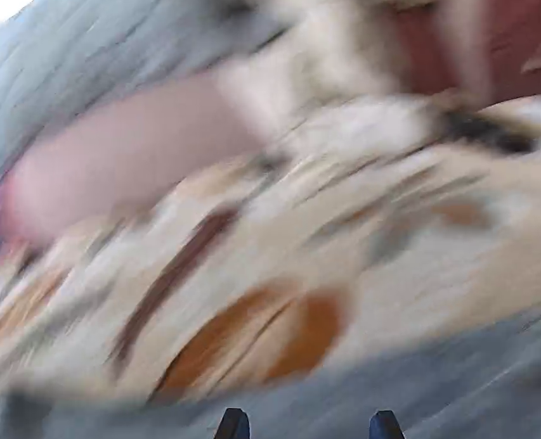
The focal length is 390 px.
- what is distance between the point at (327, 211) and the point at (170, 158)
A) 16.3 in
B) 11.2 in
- B)
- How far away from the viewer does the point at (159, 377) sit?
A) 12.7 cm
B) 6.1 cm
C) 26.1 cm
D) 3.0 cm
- C)
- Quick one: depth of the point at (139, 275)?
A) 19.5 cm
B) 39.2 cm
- B)
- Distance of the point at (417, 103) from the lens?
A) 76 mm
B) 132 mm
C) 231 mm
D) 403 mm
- D)
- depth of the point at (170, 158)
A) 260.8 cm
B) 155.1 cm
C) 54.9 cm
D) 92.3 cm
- C)
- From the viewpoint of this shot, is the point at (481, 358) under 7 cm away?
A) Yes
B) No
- B)
